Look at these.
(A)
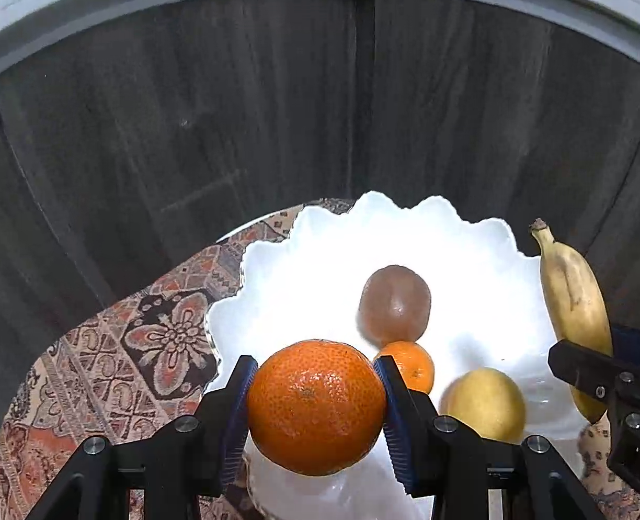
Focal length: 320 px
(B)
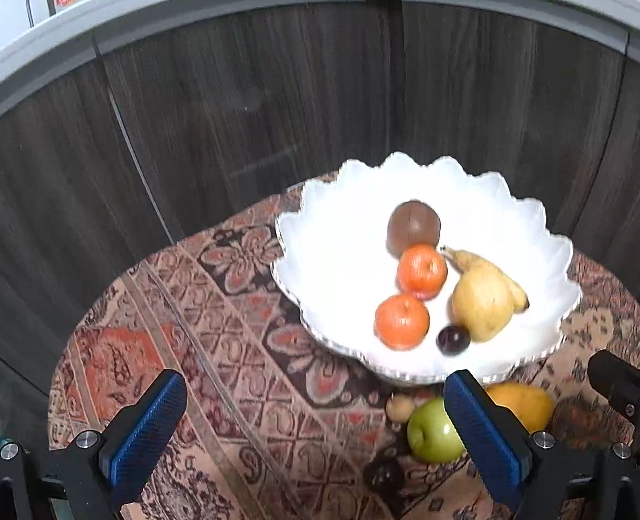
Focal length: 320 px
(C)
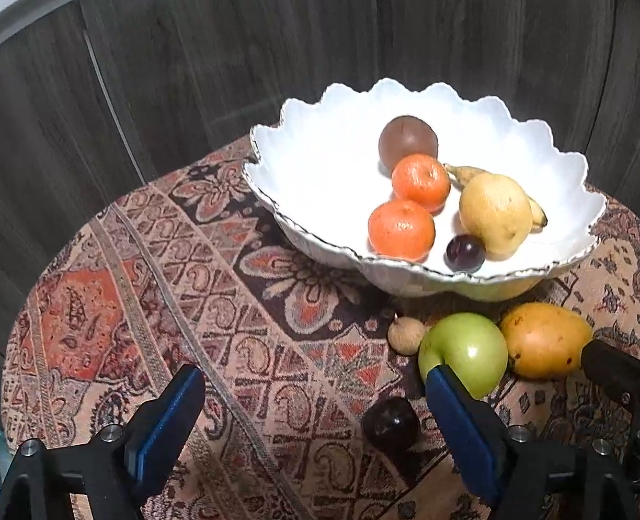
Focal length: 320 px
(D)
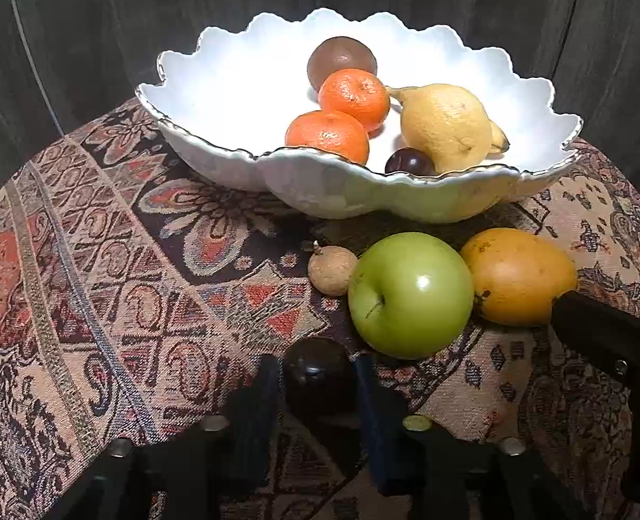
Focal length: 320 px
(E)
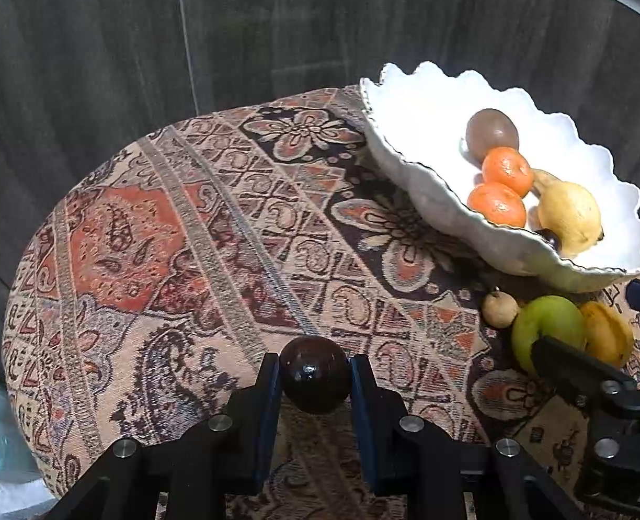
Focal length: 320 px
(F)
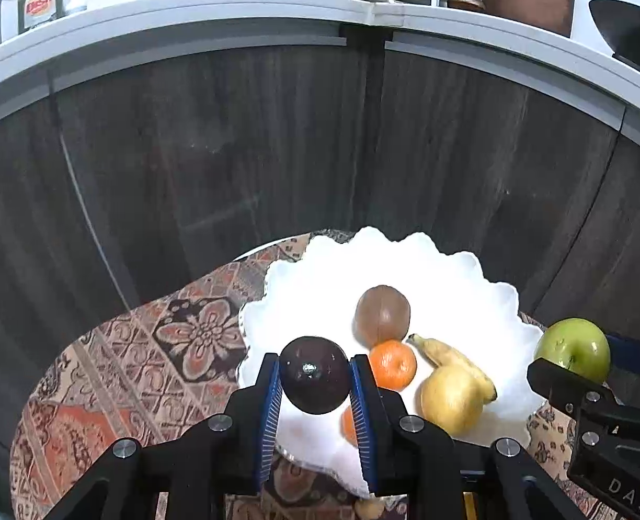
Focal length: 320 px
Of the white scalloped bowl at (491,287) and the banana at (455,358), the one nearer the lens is the banana.
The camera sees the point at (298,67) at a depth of 38.7 centimetres.
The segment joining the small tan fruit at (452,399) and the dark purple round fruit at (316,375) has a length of 16.9 centimetres.
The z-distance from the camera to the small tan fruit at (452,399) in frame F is 21.9 centimetres.
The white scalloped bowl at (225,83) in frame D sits 21.8 centimetres from the camera.
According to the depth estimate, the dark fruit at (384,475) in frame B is 17.7 centimetres from the camera.
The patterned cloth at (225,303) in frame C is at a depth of 21.6 centimetres.
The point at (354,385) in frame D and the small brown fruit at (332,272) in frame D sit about 4.7 centimetres from each other.
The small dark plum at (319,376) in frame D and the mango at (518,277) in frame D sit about 8.9 centimetres from each other.
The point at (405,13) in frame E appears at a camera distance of 38.4 centimetres.
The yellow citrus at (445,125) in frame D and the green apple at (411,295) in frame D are 10.0 centimetres apart.
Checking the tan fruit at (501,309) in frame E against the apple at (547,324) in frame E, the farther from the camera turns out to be the tan fruit.
